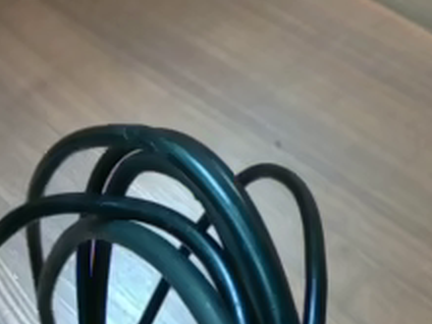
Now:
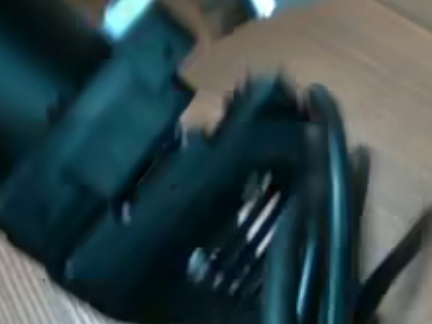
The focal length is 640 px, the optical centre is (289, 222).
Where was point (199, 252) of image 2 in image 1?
moved
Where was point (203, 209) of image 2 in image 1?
moved
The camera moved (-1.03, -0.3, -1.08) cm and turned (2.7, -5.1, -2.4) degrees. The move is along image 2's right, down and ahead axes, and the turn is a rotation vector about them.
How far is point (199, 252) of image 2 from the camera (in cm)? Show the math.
In image 1: it moved, so can't triangulate
Depth by eye ~ 14.4 cm
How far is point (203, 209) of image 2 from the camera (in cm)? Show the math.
In image 1: it moved, so can't triangulate
Depth by eye ~ 14.0 cm
